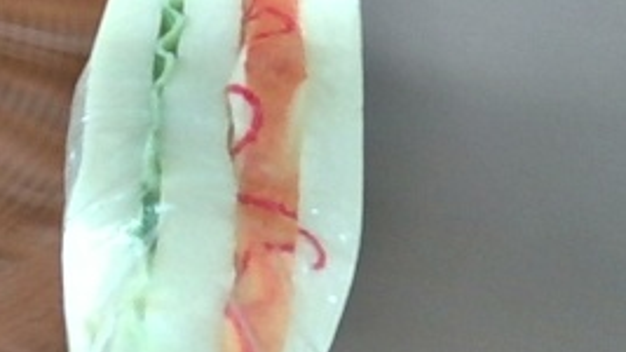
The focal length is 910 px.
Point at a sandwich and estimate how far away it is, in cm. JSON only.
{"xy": [216, 212], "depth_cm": 13.3}
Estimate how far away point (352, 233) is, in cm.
13.5
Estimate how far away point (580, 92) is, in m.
0.310
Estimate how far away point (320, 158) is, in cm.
13.8
